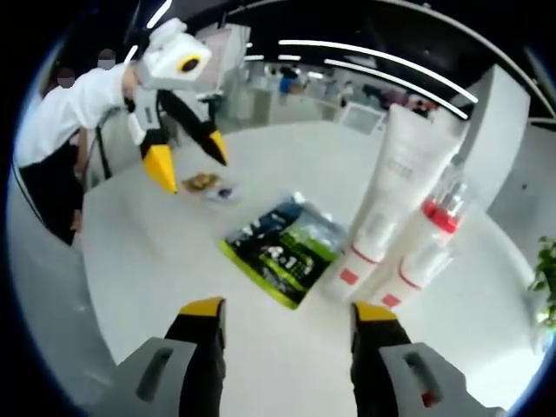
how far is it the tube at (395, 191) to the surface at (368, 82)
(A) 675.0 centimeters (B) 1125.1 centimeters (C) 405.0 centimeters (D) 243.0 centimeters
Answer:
(C) 405.0 centimeters
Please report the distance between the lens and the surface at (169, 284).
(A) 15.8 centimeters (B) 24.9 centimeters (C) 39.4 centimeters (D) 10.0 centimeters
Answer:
(A) 15.8 centimeters
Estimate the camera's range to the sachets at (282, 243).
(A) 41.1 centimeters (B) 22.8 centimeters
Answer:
(B) 22.8 centimeters
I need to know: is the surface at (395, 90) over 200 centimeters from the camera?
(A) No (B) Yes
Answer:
(B) Yes
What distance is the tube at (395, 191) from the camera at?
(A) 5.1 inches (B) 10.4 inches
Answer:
(A) 5.1 inches
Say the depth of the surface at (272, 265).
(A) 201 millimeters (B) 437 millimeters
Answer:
(A) 201 millimeters
